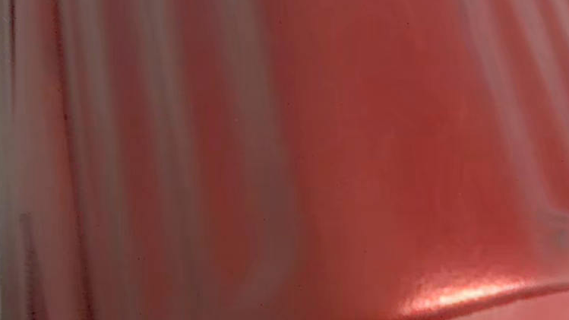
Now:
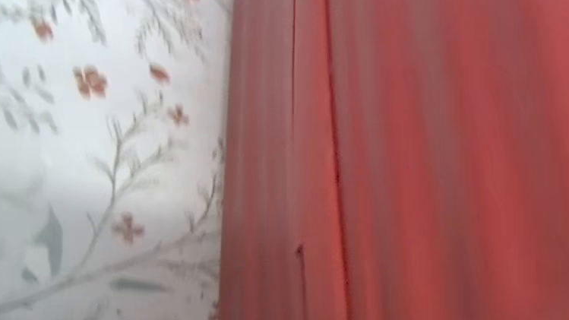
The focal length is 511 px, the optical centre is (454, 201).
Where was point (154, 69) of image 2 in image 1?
out of view
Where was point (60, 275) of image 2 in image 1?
out of view
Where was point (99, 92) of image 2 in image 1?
out of view
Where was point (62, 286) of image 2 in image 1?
out of view
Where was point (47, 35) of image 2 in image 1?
out of view
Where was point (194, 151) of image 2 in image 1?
out of view
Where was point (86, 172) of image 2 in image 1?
out of view
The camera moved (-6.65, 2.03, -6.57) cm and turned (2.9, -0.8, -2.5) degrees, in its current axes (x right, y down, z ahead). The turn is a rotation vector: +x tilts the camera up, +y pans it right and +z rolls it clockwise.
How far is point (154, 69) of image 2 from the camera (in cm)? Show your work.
Same point in image 1: out of view, so can't triangulate
Estimated depth ≈ 29.9 cm
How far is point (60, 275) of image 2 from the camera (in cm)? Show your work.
Same point in image 1: out of view, so can't triangulate
Estimated depth ≈ 22.9 cm
